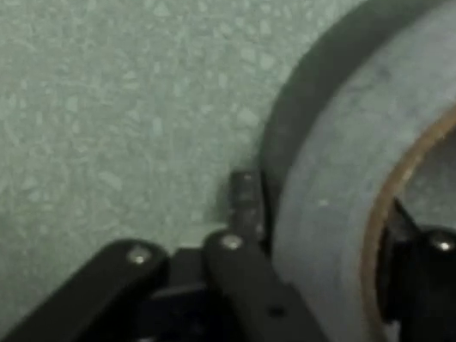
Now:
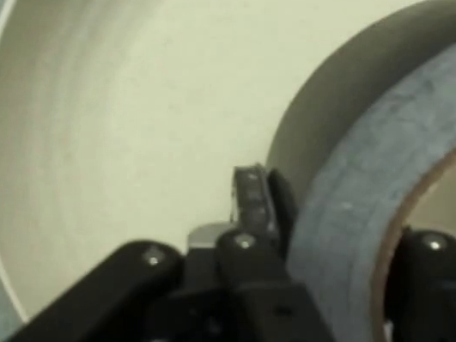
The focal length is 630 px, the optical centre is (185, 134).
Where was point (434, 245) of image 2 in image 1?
on the gripper
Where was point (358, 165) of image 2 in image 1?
moved
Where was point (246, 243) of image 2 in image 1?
on the gripper
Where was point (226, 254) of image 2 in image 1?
on the gripper
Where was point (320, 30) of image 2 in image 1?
out of view
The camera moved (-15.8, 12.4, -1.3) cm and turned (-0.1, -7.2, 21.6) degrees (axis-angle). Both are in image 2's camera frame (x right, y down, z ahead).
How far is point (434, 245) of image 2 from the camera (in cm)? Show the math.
Match in image 1: it moves with the camera, so can't triangulate
Depth by eye ≈ 12.7 cm
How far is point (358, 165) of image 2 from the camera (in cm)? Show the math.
Match in image 1: it moved, so can't triangulate
Depth by eye ≈ 11.8 cm
